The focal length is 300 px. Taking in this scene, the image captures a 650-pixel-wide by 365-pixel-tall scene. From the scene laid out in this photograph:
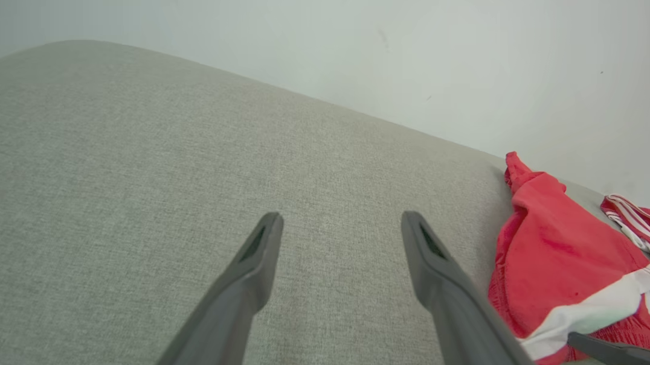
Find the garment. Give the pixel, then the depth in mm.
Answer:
(558, 257), 212 mm

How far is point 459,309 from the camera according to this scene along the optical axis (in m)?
0.066

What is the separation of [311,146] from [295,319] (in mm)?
167

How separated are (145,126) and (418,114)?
564 mm

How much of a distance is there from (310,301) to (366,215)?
0.287ft

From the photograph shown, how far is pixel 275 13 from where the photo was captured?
0.548 m

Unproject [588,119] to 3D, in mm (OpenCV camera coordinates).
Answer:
(634, -152, 664)

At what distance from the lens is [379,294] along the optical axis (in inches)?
7.54

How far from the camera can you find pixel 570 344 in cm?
17.1

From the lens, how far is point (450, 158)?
1.191 ft

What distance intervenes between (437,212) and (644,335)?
0.160 m

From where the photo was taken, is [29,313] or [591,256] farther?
[591,256]

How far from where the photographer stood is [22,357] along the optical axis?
119 millimetres

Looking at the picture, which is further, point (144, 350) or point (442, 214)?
point (442, 214)

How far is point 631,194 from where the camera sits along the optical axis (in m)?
0.789

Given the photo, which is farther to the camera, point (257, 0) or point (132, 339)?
point (257, 0)

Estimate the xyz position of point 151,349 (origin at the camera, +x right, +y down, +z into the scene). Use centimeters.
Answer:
(-8.1, 7.8, 13.8)

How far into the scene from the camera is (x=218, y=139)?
259mm
